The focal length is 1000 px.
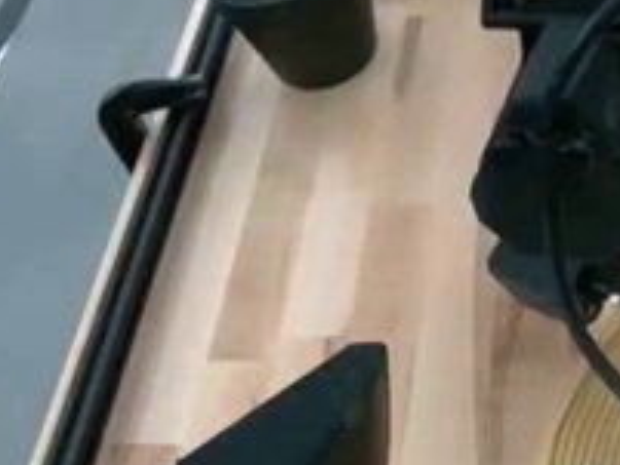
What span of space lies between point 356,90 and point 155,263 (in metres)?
0.185

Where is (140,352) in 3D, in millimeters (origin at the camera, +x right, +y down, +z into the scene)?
(-100, 74, 651)

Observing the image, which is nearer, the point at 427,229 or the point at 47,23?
the point at 427,229

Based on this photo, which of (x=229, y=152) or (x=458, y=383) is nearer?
(x=458, y=383)

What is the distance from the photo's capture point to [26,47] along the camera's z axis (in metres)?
2.420

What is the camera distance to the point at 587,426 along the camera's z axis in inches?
20.39

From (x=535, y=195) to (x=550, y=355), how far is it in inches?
8.71

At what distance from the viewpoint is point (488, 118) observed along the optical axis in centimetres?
67.7

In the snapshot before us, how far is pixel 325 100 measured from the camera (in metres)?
0.736

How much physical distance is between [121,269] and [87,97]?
5.333ft

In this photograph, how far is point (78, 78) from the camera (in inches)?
90.16

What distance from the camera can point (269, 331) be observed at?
629mm

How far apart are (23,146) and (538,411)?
1.830 meters

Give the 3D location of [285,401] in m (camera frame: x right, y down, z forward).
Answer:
(-0.002, 0.015, 0.091)

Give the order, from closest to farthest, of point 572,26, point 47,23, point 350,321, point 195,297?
point 572,26, point 350,321, point 195,297, point 47,23

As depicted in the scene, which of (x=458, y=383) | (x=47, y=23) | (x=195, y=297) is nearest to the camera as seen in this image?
(x=458, y=383)

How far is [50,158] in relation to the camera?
7.052 feet

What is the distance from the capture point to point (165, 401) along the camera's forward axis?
0.622 meters

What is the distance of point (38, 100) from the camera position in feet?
7.500

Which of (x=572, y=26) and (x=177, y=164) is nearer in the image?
(x=572, y=26)

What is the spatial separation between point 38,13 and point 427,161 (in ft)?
6.562

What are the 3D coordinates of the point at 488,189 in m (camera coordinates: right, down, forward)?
(0.067, -0.016, 0.366)

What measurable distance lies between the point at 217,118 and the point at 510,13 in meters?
0.410
